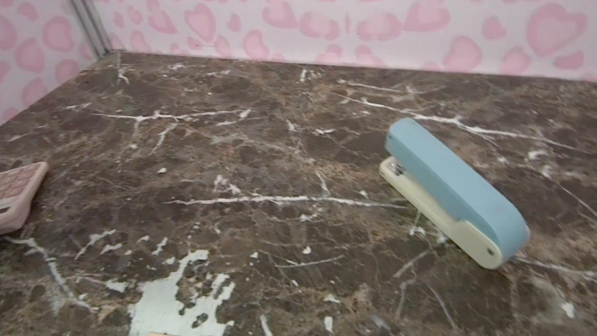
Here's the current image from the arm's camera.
**Question:** For the shortest reach from an image edge to the grey-blue stapler, should the arm enter from the right or left edge?
**Answer:** Right.

**Question:** If the camera pans left, does the grey-blue stapler leave the frame earlier or later than whatever is at the centre right now?
**Answer:** Earlier.

